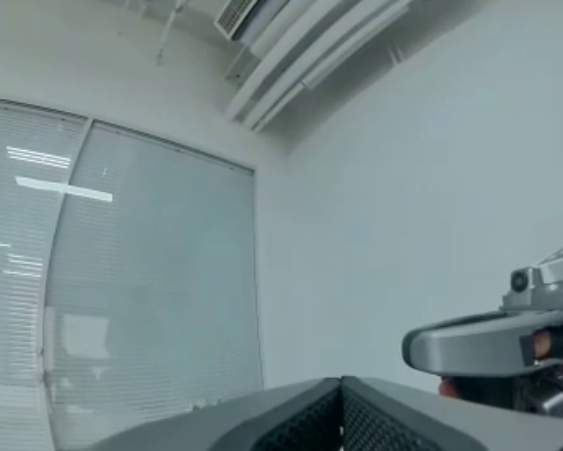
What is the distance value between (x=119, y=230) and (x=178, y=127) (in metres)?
0.761

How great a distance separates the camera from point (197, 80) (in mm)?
1790

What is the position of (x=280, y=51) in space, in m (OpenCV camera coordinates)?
(-0.048, -1.046, 1.380)

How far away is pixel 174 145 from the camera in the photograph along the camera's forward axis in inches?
62.16

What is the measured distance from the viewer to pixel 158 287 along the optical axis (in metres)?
1.303

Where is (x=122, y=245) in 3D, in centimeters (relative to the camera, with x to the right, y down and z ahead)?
(-84.4, 7.8, 125.6)

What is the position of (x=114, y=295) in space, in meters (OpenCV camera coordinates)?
(-0.859, 0.318, 1.154)

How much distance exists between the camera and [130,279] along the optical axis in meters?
1.230

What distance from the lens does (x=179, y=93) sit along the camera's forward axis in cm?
168.0

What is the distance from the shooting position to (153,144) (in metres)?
1.505

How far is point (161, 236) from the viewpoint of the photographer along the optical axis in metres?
1.395

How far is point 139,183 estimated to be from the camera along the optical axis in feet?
4.578

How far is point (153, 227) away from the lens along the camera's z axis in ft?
4.547
